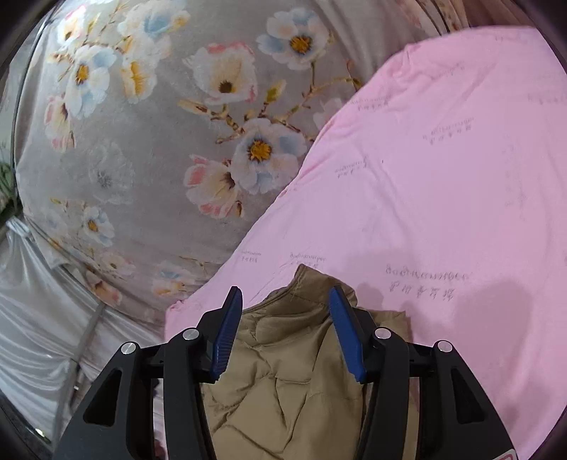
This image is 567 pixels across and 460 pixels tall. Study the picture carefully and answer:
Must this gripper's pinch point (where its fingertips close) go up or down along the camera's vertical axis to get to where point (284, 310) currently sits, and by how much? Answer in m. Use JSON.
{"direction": "down", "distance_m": 0.046}

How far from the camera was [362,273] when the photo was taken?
0.283 m

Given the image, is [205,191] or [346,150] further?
[205,191]

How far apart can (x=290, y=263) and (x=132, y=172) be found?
0.516 meters

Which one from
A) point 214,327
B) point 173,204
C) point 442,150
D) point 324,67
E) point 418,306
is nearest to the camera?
point 214,327

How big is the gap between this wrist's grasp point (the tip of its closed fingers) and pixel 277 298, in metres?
0.100

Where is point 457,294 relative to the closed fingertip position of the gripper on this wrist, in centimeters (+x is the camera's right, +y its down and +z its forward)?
(16.3, 2.0, 2.5)

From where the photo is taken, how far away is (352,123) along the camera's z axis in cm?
47.0

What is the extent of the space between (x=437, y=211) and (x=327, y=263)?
7.66 inches

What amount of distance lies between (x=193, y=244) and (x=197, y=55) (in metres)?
0.598

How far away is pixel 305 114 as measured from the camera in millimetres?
508

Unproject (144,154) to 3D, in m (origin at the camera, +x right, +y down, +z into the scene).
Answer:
(-0.385, -0.223, 0.486)

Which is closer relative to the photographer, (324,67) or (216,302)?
(324,67)

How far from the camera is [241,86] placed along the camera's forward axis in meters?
0.431

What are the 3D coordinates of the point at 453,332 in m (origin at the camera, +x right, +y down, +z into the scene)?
(0.152, 0.087, 0.140)

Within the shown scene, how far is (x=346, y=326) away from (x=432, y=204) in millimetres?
225

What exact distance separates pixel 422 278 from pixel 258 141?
50.0 centimetres

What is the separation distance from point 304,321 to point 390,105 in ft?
1.584

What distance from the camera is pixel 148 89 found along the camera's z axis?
37.4 cm

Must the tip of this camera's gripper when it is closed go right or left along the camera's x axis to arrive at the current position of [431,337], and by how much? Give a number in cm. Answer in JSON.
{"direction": "right", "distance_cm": 13.8}

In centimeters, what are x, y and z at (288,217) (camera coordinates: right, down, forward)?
(1.1, -4.4, 54.6)

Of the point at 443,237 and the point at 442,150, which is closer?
the point at 443,237

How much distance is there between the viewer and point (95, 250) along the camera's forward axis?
25.87 inches

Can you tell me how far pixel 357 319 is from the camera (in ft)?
0.286

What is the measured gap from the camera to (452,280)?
6.57 inches

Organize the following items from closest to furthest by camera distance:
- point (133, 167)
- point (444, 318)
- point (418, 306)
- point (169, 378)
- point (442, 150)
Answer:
point (169, 378) → point (444, 318) → point (418, 306) → point (442, 150) → point (133, 167)

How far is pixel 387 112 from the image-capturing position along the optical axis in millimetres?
399
